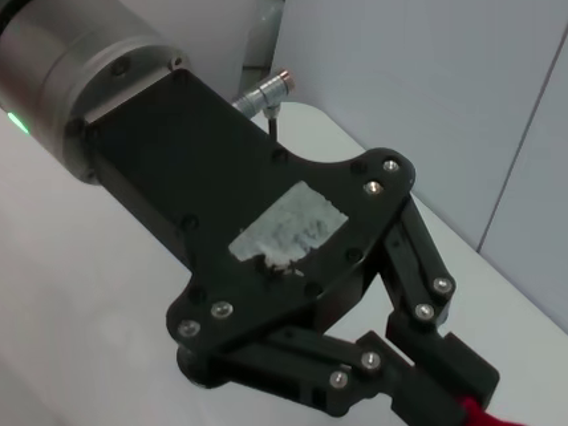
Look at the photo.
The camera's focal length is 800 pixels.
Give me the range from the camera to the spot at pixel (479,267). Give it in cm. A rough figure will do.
62 centimetres.
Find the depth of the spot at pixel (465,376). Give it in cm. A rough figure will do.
22 centimetres.
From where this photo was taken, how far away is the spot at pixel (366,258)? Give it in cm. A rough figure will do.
23 centimetres.
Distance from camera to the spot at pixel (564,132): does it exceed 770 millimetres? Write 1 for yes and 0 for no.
0
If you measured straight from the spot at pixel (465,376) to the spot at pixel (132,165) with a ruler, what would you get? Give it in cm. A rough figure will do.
12 centimetres.
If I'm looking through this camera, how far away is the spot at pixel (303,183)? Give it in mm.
247 millimetres.
